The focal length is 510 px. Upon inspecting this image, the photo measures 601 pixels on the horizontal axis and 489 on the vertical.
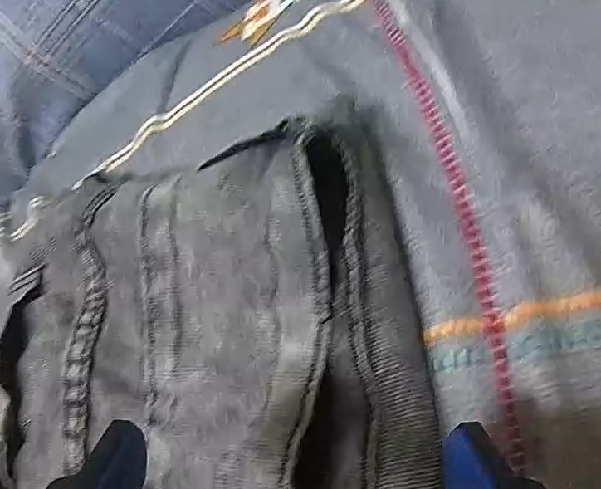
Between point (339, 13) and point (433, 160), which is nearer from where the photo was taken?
point (433, 160)

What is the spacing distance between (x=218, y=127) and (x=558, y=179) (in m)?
0.213

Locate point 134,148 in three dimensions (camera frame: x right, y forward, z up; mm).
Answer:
(-128, 378, 76)

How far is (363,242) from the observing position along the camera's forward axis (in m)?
0.183

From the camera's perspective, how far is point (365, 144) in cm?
21.2

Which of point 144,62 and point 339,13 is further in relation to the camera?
point 144,62

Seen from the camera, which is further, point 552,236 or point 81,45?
point 81,45

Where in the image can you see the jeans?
(216, 371)

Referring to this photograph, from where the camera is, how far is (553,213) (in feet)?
0.504

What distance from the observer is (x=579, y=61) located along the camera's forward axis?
0.171 metres

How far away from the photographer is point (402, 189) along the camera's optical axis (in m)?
0.194

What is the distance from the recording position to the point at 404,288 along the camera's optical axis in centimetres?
17.5

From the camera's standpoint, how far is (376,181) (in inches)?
7.84

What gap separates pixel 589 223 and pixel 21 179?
619 millimetres

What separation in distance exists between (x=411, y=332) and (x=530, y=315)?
0.136 feet

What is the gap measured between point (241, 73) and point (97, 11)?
20.0cm

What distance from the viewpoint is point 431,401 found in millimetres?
156

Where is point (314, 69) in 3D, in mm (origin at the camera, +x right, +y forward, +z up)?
(8, 274, 98)
